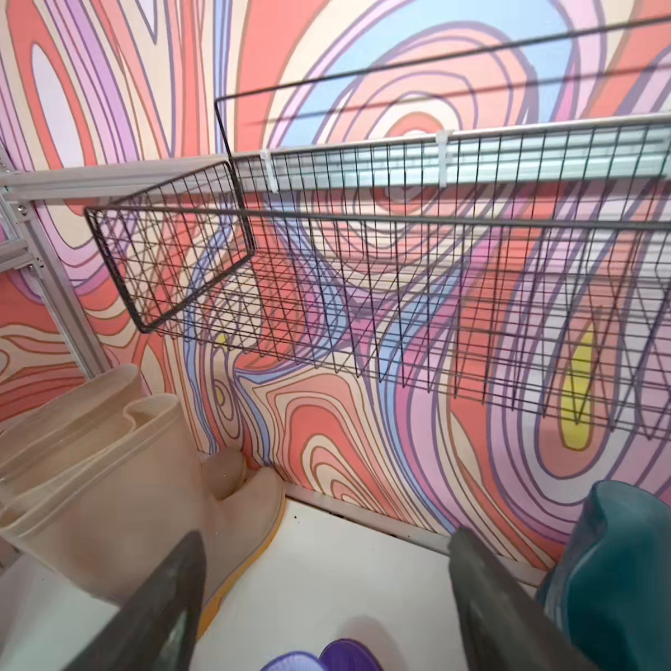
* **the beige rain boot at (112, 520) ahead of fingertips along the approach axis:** 17 centimeters.
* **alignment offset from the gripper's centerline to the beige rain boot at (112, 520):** Left by 20 centimeters / down by 20 centimeters.
